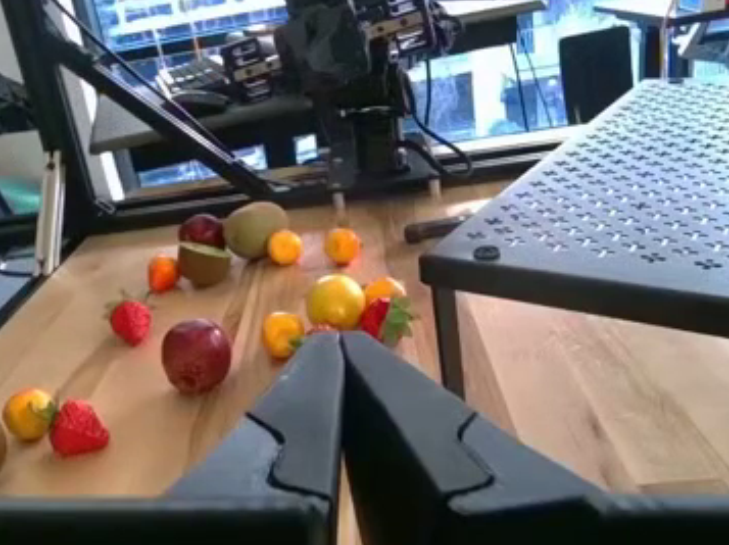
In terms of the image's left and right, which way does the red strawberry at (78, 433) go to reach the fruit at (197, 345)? right
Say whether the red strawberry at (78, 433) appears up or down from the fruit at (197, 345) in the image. down
